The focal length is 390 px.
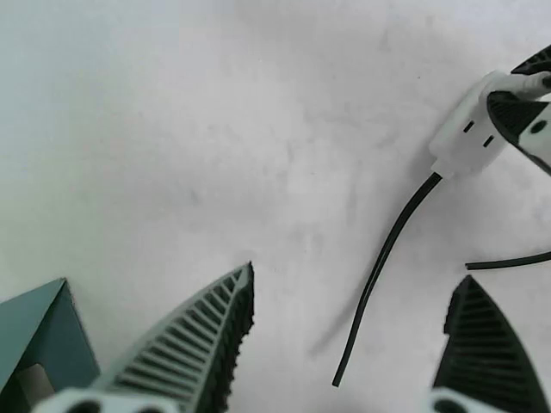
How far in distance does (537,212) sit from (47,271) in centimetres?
27.6

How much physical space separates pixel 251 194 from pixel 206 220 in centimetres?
3.1

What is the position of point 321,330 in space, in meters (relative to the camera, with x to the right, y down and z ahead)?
(0.030, 0.071, 0.217)

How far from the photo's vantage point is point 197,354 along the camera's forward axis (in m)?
0.089

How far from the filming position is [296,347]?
0.220 m

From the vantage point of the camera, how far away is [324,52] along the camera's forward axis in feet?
0.668

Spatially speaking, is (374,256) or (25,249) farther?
(25,249)

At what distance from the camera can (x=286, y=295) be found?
8.59 inches

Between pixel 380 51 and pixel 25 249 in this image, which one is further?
pixel 25 249

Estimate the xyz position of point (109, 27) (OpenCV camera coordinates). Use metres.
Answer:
(-0.088, -0.098, 0.222)

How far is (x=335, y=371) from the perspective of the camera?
0.713 feet

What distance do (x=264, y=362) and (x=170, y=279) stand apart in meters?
0.072

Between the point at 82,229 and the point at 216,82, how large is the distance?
4.67 inches

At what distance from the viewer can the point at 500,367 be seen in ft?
0.280

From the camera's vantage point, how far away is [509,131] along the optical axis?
14.0cm

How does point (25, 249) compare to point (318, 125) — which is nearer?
point (318, 125)

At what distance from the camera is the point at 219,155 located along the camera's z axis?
218 millimetres

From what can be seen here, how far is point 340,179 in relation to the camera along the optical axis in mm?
208

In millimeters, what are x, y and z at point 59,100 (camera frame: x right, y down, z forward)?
(-121, -60, 231)

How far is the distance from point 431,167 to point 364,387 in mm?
124

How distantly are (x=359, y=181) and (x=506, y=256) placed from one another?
8.2 centimetres
